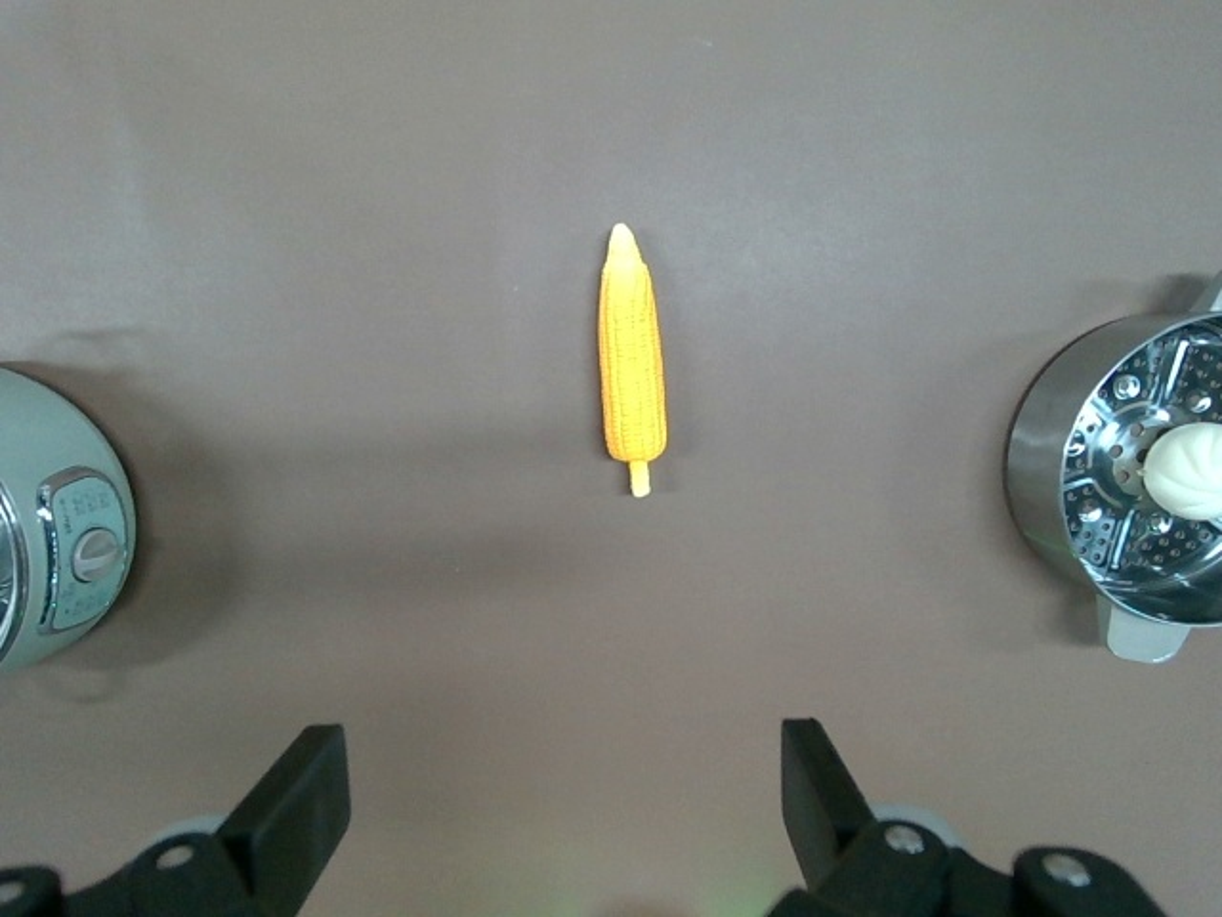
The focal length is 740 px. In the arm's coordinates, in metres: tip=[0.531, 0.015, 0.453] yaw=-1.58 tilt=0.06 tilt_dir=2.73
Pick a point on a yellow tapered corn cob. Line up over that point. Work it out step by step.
Yellow tapered corn cob: at (631, 342)
Spot straight below the gripper: (609, 446)
Offset right in the picture: about 0.017 m
Offset up in the picture: about 0.080 m
Picture right, in the arm's axes = (cos(yaw), sin(yaw)) = (cos(-1.58), sin(-1.58)) = (-0.009, -1.000)
Picture up, in the arm's axes = (-sin(yaw), cos(yaw)) = (1.000, -0.009)
Move = offset right * picture right + offset up * picture up = 0.017 * (-0.009, -1.000) + 0.080 * (1.000, -0.009) = (0.080, -0.018) m
Target = tip + move = (0.531, 0.015) + (0.080, -0.018) = (0.611, -0.003) m
Distance to move = sqrt(0.080^2 + (-0.018)^2) = 0.082 m
Already lined up (within 0.02 m)? 0.082 >= 0.02, so no
